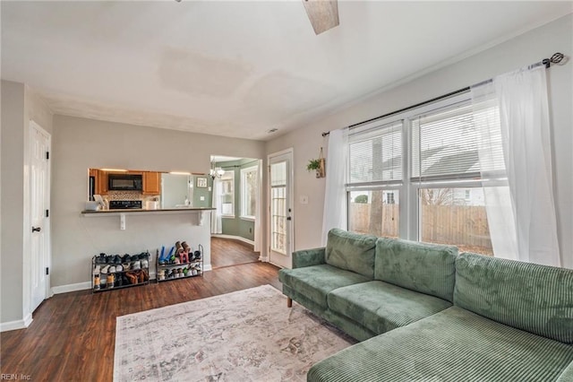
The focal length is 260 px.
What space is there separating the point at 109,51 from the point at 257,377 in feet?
9.41

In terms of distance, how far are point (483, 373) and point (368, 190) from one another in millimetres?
2233

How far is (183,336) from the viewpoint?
2.46 metres

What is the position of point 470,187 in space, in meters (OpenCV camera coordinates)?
(1.67, -0.03, 2.34)

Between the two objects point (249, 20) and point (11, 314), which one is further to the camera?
point (11, 314)

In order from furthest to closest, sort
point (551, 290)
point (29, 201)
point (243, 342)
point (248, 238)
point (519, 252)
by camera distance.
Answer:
point (248, 238), point (29, 201), point (243, 342), point (519, 252), point (551, 290)

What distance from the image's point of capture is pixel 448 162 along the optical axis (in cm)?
247

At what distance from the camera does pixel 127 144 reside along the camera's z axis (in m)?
4.15

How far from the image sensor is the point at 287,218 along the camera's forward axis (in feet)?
15.6

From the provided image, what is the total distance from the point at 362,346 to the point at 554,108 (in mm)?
2125

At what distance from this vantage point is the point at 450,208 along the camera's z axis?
2473 millimetres

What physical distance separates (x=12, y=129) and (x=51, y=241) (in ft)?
5.70

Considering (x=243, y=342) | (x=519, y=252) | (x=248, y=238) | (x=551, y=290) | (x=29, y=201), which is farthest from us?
(x=248, y=238)

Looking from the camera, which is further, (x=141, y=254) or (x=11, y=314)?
(x=141, y=254)

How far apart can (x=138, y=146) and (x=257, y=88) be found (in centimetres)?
251

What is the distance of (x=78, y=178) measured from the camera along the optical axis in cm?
380

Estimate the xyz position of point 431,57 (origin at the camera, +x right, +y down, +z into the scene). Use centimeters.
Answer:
(131, -121, 233)

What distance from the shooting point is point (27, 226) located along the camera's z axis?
9.10ft

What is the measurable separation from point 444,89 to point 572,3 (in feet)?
2.97

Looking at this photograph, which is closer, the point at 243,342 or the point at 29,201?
the point at 243,342

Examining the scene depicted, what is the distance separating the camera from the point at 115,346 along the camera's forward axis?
2293 mm

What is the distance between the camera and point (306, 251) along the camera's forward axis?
3186mm

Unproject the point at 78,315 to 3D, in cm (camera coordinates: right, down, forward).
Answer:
(-238, 142, 294)
